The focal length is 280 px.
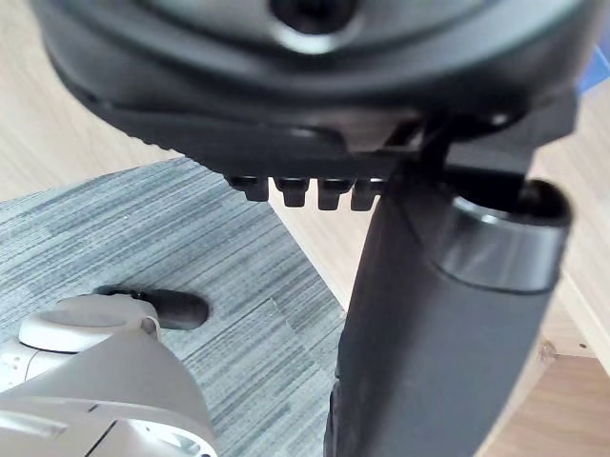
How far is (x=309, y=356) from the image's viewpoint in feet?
1.947

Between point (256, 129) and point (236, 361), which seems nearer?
point (256, 129)

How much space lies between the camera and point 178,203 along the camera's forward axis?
58.2 centimetres

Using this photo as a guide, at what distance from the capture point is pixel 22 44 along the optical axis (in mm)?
249

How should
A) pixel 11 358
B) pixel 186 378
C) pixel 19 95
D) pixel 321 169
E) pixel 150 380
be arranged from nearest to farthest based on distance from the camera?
pixel 321 169, pixel 150 380, pixel 186 378, pixel 11 358, pixel 19 95

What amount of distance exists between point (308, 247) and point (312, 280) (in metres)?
0.078

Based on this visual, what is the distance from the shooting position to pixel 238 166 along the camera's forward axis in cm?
7.2

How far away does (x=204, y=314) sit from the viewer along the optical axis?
21.70 inches

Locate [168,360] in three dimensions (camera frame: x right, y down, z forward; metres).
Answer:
(-0.112, 0.090, 0.215)

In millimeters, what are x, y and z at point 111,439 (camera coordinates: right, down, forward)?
(-89, 86, 122)

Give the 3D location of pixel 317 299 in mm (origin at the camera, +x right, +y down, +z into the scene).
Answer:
(3, 127, 623)

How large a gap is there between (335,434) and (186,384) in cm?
16.0

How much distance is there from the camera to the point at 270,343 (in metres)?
0.578

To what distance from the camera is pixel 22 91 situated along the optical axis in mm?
293

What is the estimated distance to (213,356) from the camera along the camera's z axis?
1.785 ft

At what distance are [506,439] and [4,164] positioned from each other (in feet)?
3.137

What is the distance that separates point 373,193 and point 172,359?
0.206 metres

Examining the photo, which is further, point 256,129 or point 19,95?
point 19,95

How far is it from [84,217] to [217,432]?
469mm

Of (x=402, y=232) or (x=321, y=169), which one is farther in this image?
(x=321, y=169)

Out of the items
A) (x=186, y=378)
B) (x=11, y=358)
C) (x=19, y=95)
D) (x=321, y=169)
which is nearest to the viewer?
(x=321, y=169)

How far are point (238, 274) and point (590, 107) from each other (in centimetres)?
56.3

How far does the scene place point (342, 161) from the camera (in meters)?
0.065
